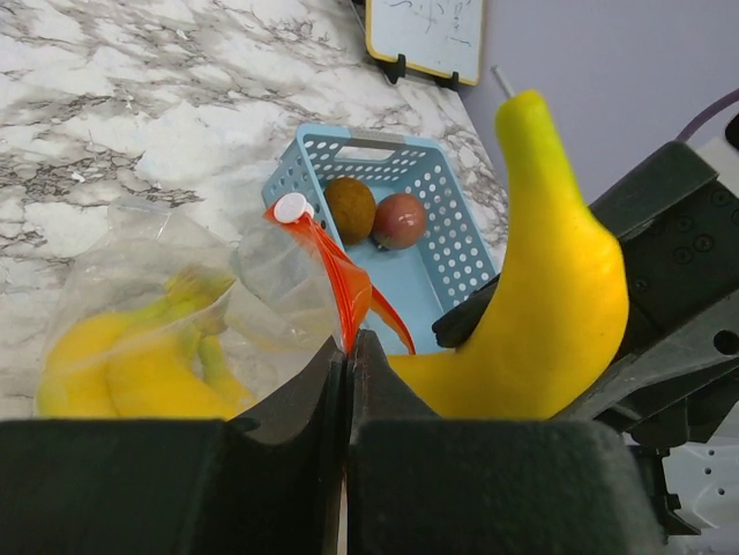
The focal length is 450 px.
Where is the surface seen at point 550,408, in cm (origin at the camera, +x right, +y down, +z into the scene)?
(4.7, 3.3, 12.0)

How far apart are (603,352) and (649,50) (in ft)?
2.40

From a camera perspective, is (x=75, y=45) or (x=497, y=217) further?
(x=497, y=217)

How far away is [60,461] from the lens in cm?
3.1

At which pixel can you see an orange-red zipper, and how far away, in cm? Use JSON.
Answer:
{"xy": [344, 279], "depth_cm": 14.0}

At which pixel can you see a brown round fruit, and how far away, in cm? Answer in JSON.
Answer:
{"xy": [349, 208], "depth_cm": 43.4}

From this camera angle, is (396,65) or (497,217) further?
(497,217)

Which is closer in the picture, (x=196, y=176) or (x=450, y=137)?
(x=196, y=176)

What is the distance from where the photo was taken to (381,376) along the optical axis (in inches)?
3.97

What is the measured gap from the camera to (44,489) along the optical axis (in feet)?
0.10

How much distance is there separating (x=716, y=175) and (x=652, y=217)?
2.7 cm

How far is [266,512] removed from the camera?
1.79 inches

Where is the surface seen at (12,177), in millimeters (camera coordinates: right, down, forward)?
(-239, -70, 296)

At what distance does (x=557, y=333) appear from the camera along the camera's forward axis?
109 mm

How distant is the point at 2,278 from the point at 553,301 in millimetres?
315

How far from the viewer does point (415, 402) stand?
85 mm

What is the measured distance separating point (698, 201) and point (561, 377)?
105mm

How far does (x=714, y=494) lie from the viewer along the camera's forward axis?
39.4cm

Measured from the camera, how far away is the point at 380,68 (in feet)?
2.17
